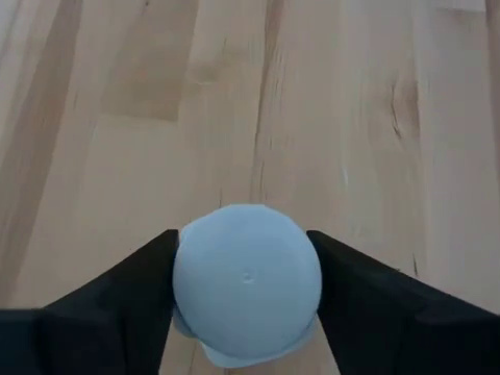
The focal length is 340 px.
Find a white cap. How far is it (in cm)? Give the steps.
Pixel: (246, 269)
Edge pixels: (174, 288), (321, 283)
Size in the image = √((321 − 174)² + (288 − 283)²) = 147 px
Real size ≈ 3.8 cm
Distance = focal length × real size / size in the image = 340 × 3.8 / 147 = 8.8 cm
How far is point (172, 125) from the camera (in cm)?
19.3
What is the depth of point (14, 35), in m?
0.215
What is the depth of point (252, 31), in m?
0.213
